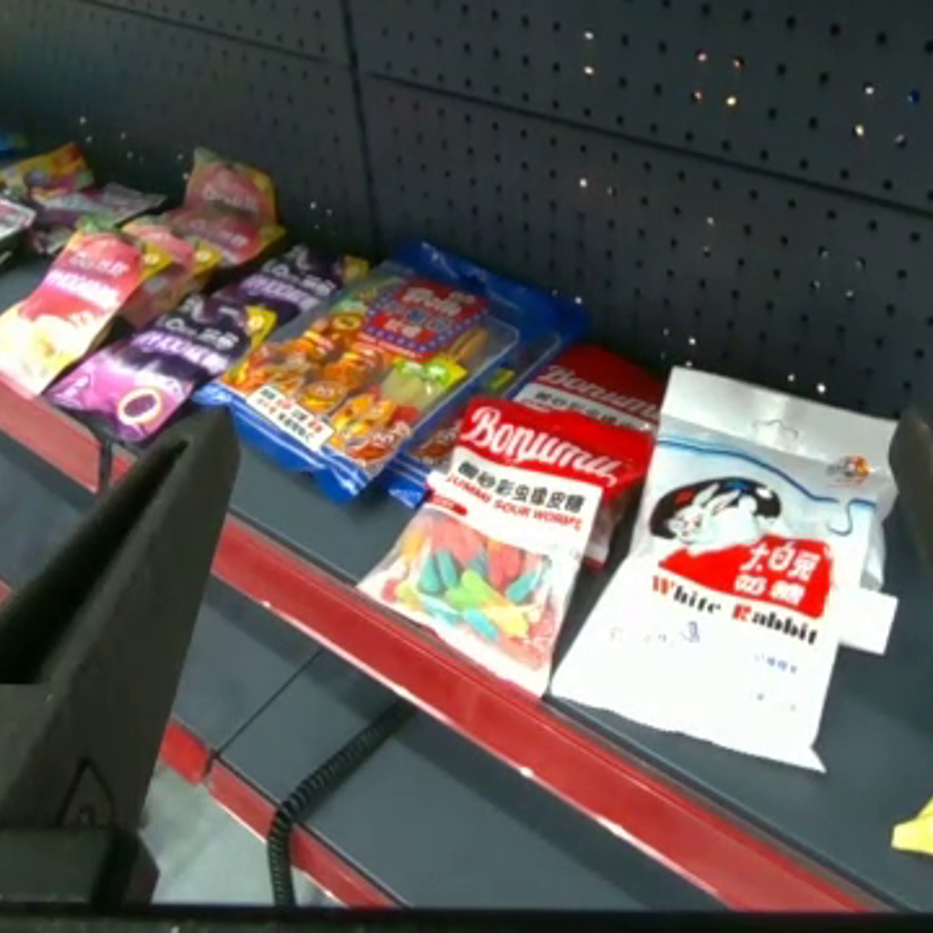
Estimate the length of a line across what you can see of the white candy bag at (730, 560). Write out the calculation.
Physical size ≈ 14.4 cm
Edge pixels: (636, 531), (893, 612)
Apparent size = √((893 - 636)² + (612 - 531)²) = 269 px
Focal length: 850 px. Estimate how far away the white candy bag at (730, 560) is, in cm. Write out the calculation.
Distance = focal length · physical size / apparent size = 850 · 14.4 / 269 = 45.5 cm
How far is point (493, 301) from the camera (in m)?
0.664
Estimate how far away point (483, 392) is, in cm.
60.9
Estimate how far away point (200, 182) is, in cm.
85.4
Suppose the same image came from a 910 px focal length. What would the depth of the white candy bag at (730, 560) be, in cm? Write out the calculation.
Distance = focal length · physical size / apparent size = 910 · 14.4 / 269 = 48.7 cm
